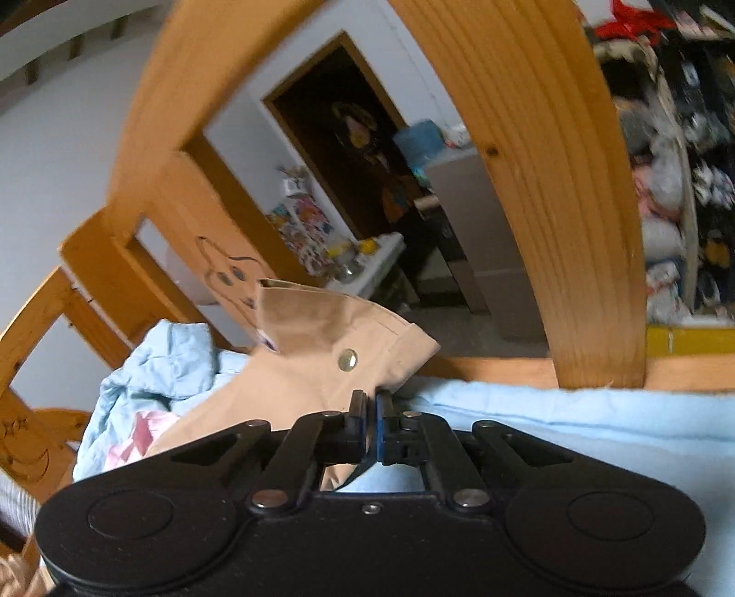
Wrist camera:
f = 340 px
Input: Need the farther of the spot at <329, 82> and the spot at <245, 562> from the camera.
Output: the spot at <329, 82>
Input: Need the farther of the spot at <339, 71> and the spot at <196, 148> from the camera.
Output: the spot at <339, 71>
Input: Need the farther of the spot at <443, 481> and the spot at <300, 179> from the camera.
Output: the spot at <300, 179>
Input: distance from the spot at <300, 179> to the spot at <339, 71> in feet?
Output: about 3 ft
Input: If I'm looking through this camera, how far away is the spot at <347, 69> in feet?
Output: about 6 ft
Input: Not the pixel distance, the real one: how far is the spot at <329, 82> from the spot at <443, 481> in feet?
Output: about 9 ft
